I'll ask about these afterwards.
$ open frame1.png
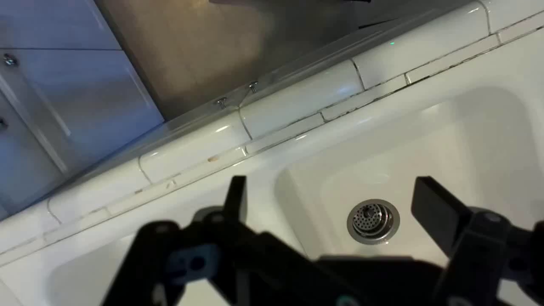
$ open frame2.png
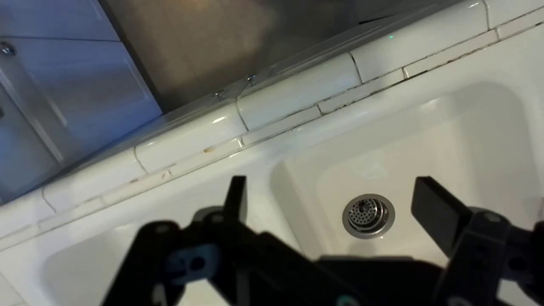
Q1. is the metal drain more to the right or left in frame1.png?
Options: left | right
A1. right

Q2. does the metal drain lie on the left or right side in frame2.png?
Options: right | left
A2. right

